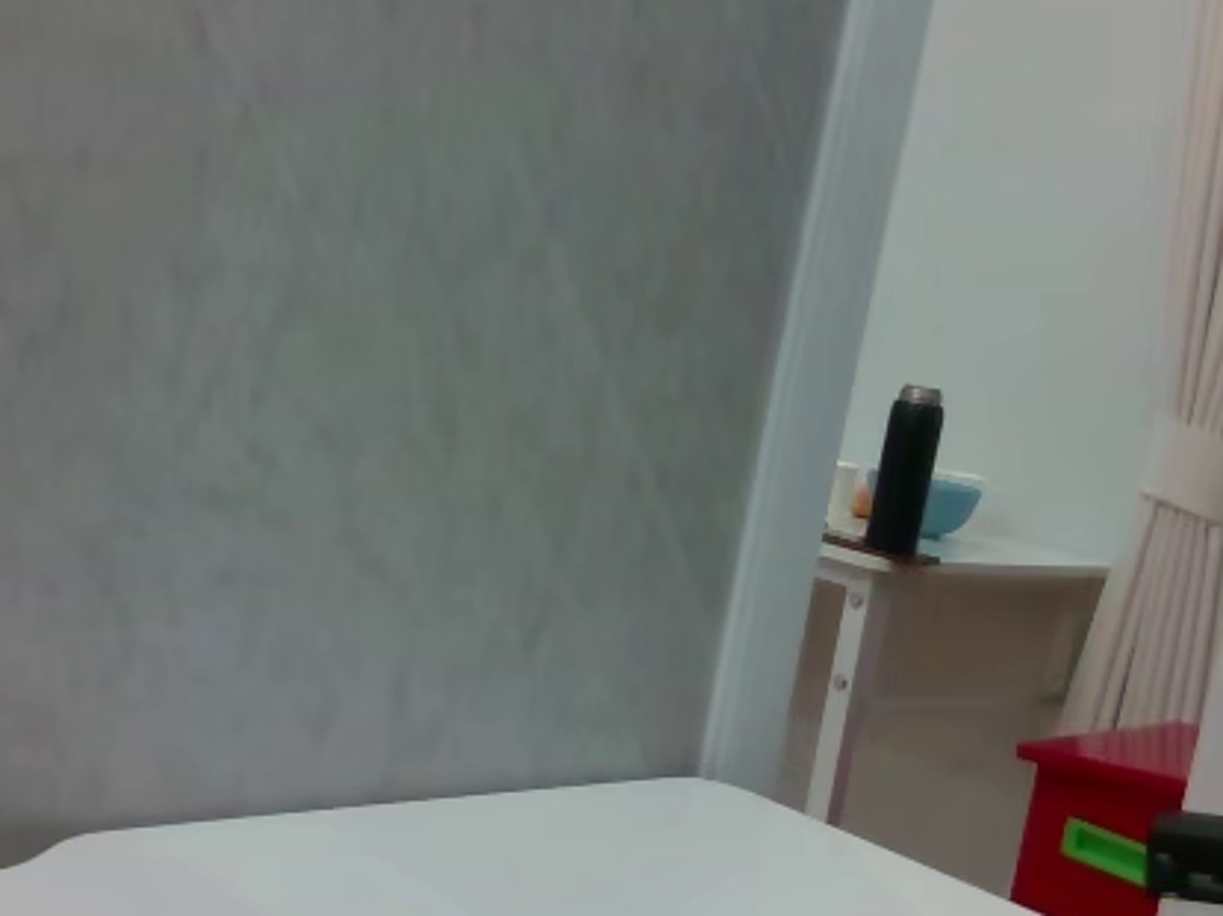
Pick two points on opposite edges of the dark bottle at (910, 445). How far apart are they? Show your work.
Physical size: about 20.1 cm
Edges: (888, 553), (923, 386)
Size in the image = sqrt((923 - 888)^2 + (553 - 386)^2) = 171 px
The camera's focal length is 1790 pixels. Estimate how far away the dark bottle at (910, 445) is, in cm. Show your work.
Distance = focal length * physical size / size in the image = 1790 * 20.1 / 171 = 210.4 cm
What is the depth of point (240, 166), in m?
0.698
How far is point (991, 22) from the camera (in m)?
2.556
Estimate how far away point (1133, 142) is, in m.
2.383
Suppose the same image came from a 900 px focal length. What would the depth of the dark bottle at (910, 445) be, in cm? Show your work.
Distance = focal length * physical size / size in the image = 900 * 20.1 / 171 = 105.8 cm
